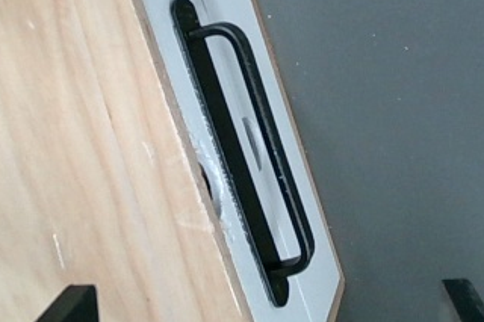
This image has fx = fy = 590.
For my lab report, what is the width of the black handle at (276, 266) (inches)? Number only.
1.4
